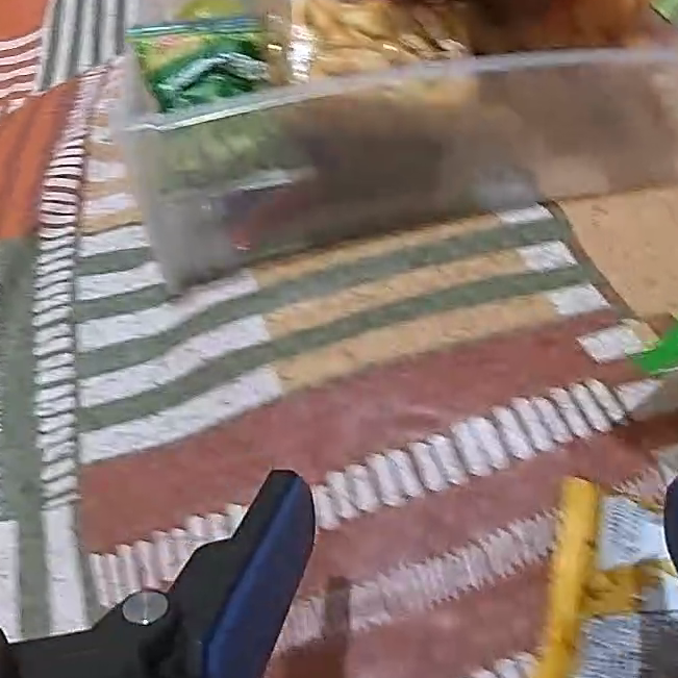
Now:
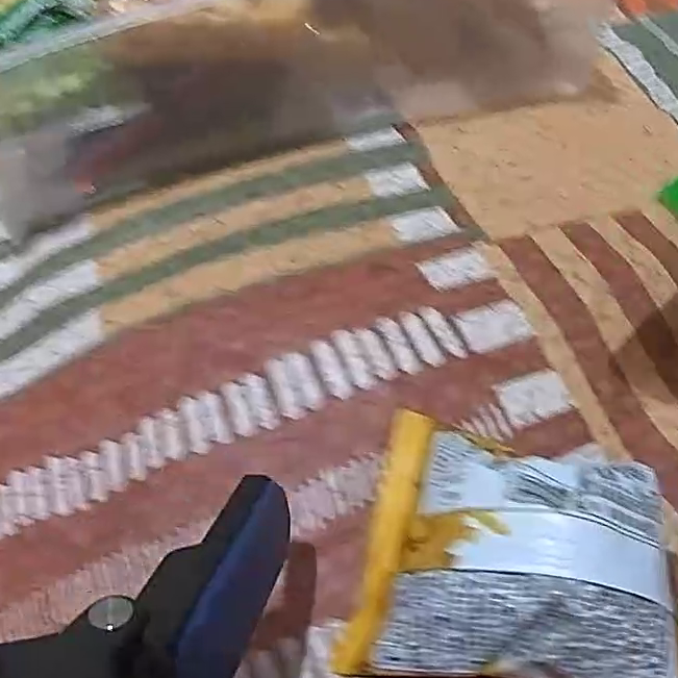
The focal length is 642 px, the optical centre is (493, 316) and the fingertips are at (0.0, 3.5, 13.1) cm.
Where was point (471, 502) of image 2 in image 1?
[648, 554]
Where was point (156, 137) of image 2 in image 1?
[316, 200]
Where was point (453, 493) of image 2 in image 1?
[630, 548]
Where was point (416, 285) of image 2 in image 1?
[579, 358]
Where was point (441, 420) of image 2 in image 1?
[606, 484]
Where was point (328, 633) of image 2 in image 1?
[517, 666]
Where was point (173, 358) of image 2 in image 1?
[356, 417]
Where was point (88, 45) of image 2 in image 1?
[266, 111]
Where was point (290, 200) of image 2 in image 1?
[452, 270]
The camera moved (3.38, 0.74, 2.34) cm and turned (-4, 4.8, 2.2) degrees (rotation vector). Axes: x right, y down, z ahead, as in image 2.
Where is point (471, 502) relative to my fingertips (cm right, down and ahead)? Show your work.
Match in image 1: (648, 554)
Lens distortion: too large to triangulate
Depth by eye ≈ 13.5 cm
Right of the camera = (x - centre x) · depth / focal length = (471 - 493) · 13.5 / 642 = -0.5 cm
Down from the camera = (y - centre y) · depth / focal length = (502 - 316) · 13.5 / 642 = 3.9 cm
From the fingertips = (right, down, depth) - fingertips = (-0.5, 3.9, 13.5) - (0.0, 3.5, 13.1) = (-0.5, 0.4, 0.4) cm
Between the fingers? yes
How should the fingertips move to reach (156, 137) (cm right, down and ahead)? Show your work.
Match in image 1: (316, 200)
Lens distortion: too large to triangulate
Depth by eye ≈ 19.2 cm
Right of the camera ≈ -11.6 cm
Down from the camera ≈ -6.1 cm
From the fingertips = (right, down, depth) - fingertips = (-11.6, -6.1, 19.2) - (0.0, 3.5, 13.1) = (-11.6, -9.6, 6.1) cm
Between the fingers? no
